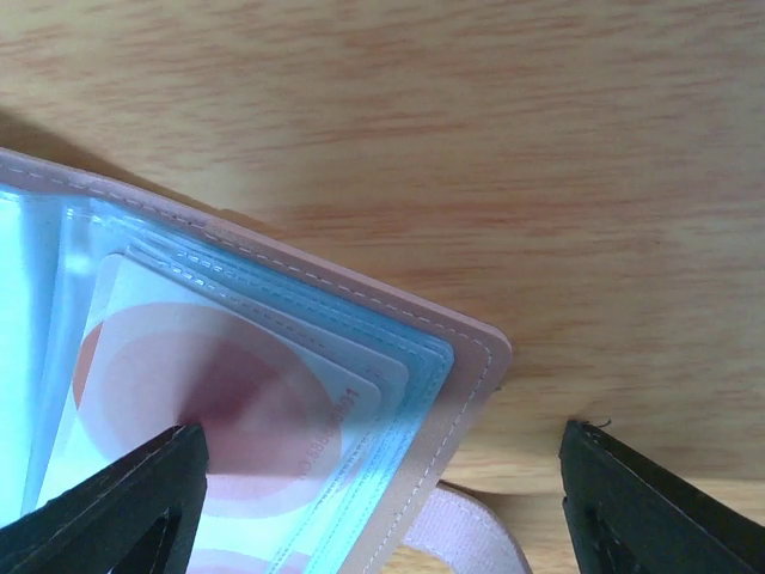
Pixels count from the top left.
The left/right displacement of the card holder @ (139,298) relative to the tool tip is 4 cm left.
